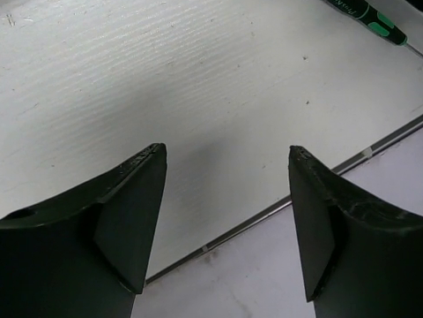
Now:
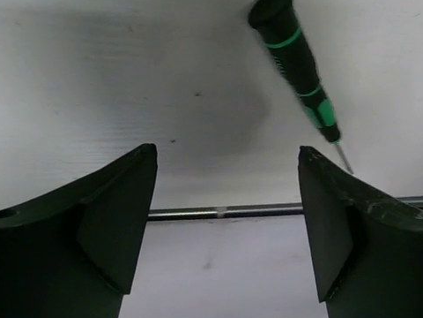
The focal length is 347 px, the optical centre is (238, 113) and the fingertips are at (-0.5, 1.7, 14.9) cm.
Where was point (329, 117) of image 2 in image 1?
[388, 21]
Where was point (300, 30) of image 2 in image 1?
out of view
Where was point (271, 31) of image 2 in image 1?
out of view
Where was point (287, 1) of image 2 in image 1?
out of view
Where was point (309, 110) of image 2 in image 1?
[373, 24]
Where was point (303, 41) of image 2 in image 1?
out of view
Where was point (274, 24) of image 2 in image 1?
out of view
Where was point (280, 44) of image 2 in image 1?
out of view
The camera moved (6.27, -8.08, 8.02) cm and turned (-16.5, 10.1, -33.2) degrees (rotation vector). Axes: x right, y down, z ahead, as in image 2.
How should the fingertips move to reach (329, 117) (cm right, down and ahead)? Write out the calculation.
In image 1: (388, 21)
Lens distortion: small
With the camera's turn undone = (388, 21) rotated by (16.5, -10.1, 33.2) degrees = (385, 6)
Shift in y = 6 - 117 = -111 px
Pixels from centre = 6 - 113 = -107 px
Depth = (focal length · move down - pixels from centre · move ahead) / shift = (347 · (-8.08) - (-107) · 8.02) / (-111) = (-2803.76 - (-858.14)) / (-111) = -1945.62 / (-111) = 17.5 cm
Right of the camera = (x - centre x) · depth / focal length = (329 - 238) · 17.5 / 347 = 4.6 cm
Down from the camera = (y - centre y) · depth / focal length = (117 - 113) · 17.5 / 347 = 0.2 cm
Offset = (right, down, depth) - fingertips = (4.6, 0.2, 17.5) - (-0.5, 1.7, 14.9) = (5.1, -1.5, 2.6) cm
Between the fingers? no
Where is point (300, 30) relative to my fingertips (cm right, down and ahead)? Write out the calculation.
In image 1: out of view, so can't triangulate
Depth ≈ 14.0 cm
Right of the camera = (x - centre x) · depth / focal length = (300 - 238) · 14.0 / 347 = 2.5 cm
Down from the camera = (y - centre y) · depth / focal length = (30 - 113) · 14.0 / 347 = -3.3 cm
Offset = (right, down, depth) - fingertips = (2.5, -3.3, 14.0) - (-0.5, 1.7, 14.9) = (3.0, -5.0, -0.9) cm
Between the fingers? no
